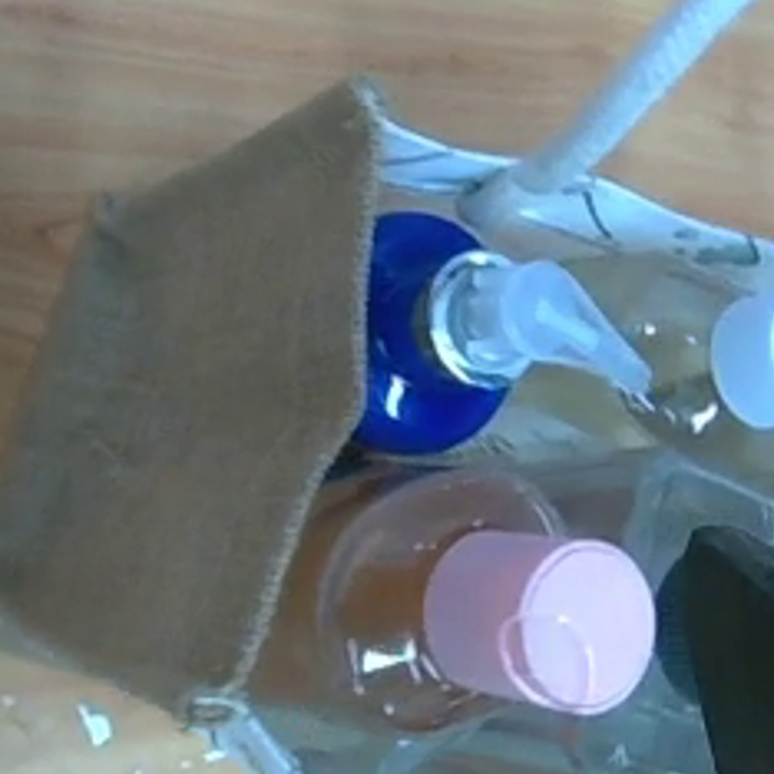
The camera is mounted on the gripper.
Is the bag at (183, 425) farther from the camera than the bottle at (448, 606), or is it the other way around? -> I think the bag.
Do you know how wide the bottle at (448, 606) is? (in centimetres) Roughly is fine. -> Around 5 centimetres, I'd say.
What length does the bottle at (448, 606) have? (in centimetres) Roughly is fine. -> About 7 centimetres.
